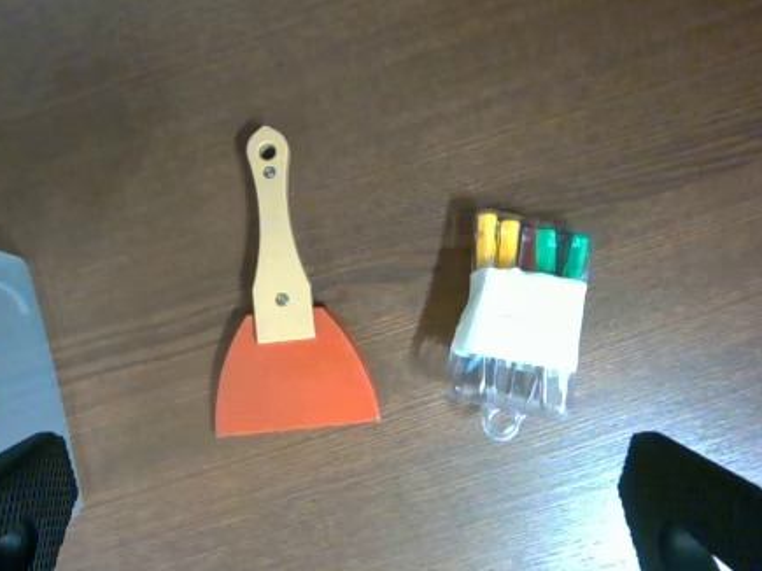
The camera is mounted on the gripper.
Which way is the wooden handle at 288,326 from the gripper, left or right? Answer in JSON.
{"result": "left"}
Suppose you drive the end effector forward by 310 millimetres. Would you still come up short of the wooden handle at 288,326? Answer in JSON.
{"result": false}
